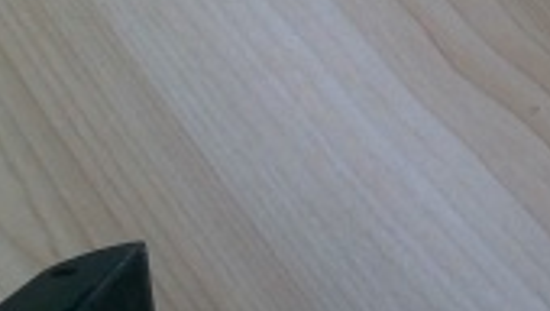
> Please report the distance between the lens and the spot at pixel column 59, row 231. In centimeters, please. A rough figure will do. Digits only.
15
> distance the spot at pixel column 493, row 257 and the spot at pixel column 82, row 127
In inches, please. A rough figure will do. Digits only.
4
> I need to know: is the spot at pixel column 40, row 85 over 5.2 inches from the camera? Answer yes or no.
Yes
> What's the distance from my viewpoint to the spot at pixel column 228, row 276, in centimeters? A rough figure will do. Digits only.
15
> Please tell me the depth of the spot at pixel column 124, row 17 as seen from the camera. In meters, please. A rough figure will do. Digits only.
0.18
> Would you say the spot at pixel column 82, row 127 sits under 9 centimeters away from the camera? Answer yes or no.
No
